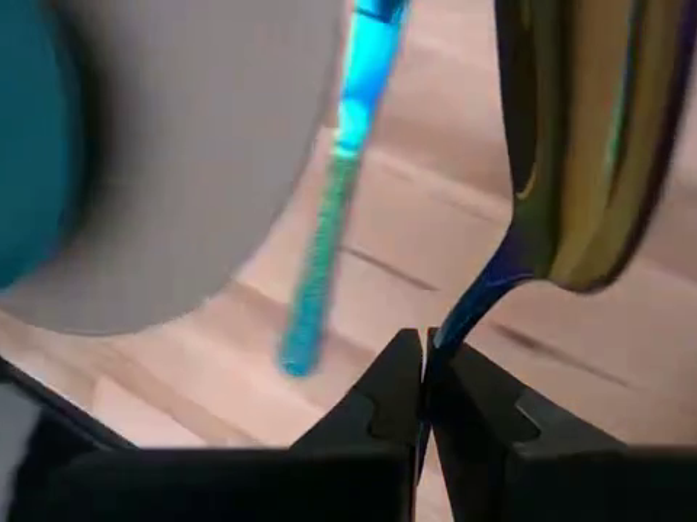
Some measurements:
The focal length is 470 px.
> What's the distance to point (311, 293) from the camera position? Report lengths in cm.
~23.0 cm.
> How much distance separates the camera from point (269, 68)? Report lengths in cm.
~21.1 cm.
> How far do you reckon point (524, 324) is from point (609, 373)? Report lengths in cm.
~3.9 cm.
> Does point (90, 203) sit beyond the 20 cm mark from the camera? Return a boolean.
True
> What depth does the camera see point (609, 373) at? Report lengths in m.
~0.186 m.
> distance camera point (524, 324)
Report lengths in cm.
~19.5 cm.
